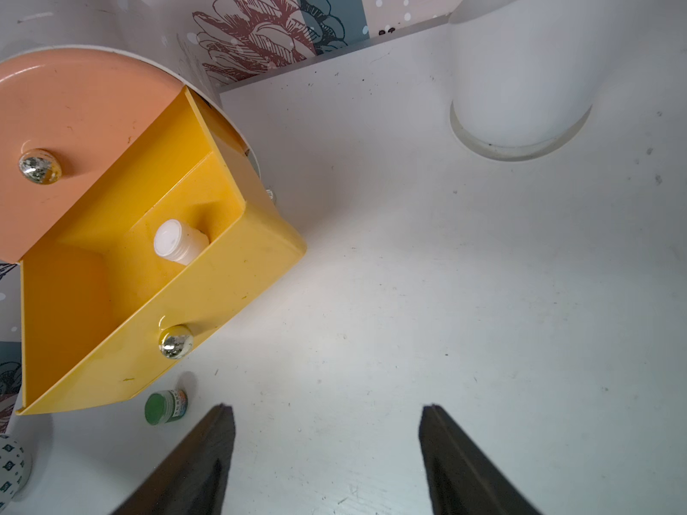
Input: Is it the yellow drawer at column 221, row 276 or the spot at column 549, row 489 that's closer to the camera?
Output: the yellow drawer at column 221, row 276
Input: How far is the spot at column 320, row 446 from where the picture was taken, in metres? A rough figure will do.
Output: It's 0.28 metres away.
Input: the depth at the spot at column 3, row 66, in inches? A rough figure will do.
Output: Roughly 6 inches from the viewpoint.
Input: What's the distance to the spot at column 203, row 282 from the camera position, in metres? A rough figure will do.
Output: Approximately 0.19 metres.
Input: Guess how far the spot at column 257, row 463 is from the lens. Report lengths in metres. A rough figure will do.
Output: 0.30 metres from the camera.
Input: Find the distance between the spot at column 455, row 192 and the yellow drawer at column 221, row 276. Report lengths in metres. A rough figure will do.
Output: 0.24 metres
